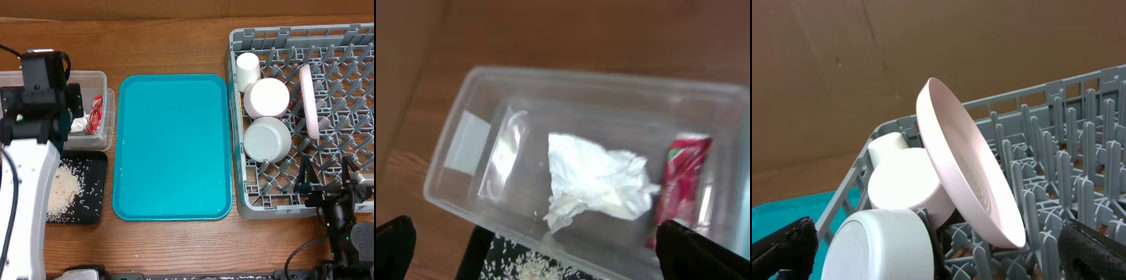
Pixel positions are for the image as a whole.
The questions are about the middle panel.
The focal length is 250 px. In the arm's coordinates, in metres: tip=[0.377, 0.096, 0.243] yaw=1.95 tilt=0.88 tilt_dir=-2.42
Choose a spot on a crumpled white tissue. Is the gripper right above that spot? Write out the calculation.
Crumpled white tissue: pixel (600, 183)
Spot straight below the gripper: (612, 233)
Offset right in the picture ≈ -0.004 m
Offset up in the picture ≈ 0.057 m
Picture right, in the arm's axes = (cos(yaw), sin(yaw)) = (cos(1.95), sin(1.95)) = (-0.370, 0.929)
Picture up, in the arm's axes = (-sin(yaw), cos(yaw)) = (-0.929, -0.370)
Move = offset right × picture right + offset up × picture up = -0.004 × (-0.370, 0.929) + 0.057 × (-0.929, -0.370) = (-0.051, -0.025) m
Goal = tip + move = (0.377, 0.096) + (-0.051, -0.025) = (0.326, 0.071) m
Distance to move = √((-0.051)² + (-0.025)²) = 0.057 m
Lined up (within 0.02 m)? 0.057 ≥ 0.02, so no
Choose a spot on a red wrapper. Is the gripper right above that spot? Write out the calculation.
Red wrapper: pixel (680, 183)
Spot straight below the gripper: (612, 233)
Offset right in the picture ≈ 0.081 m
Offset up in the picture ≈ 0.053 m
Picture right, in the arm's axes = (cos(yaw), sin(yaw)) = (cos(1.95), sin(1.95)) = (-0.370, 0.929)
Picture up, in the arm's axes = (-sin(yaw), cos(yaw)) = (-0.929, -0.370)
Move = offset right × picture right + offset up × picture up = 0.081 × (-0.370, 0.929) + 0.053 × (-0.929, -0.370) = (-0.079, 0.056) m
Goal = tip + move = (0.377, 0.096) + (-0.079, 0.056) = (0.298, 0.152) m
Distance to move = √((-0.079)² + 0.056²) = 0.097 m
Lined up (within 0.02 m)? 0.097 ≥ 0.02, so no
